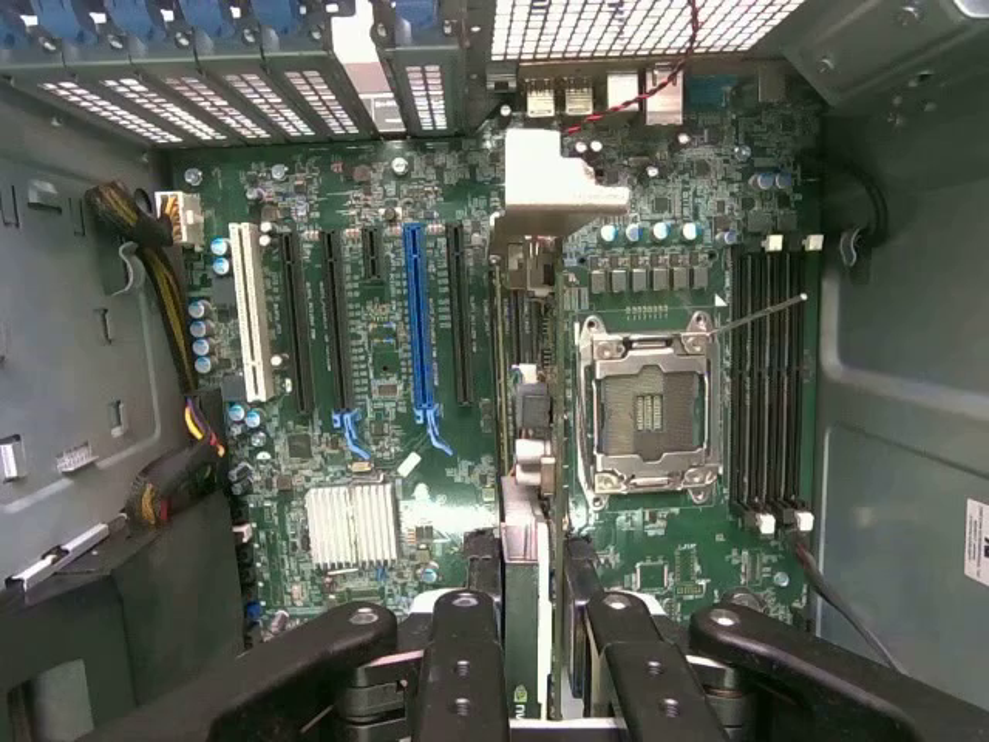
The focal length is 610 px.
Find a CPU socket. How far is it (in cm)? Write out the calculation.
Location: (646, 385)
Opposite edges: (646, 333), (650, 490)
Apparent size = √((650 − 646)² + (490 − 333)²) = 157 px
Physical size ≈ 8.3 cm
Depth = focal length × physical size ÷ apparent size = 610 × 8.3 ÷ 157 = 32.2 cm
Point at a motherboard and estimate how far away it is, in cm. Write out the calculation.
Location: (382, 354)
Opposite edges: (196, 368), (815, 347)
Apparent size = √((815 − 196)² + (368 − 347)²) = 619 px
Physical size ≈ 31.8 cm
Depth = focal length × physical size ÷ apparent size = 610 × 31.8 ÷ 619 = 31.3 cm
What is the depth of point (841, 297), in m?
0.303
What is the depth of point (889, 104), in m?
0.246
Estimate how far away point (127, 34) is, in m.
0.182
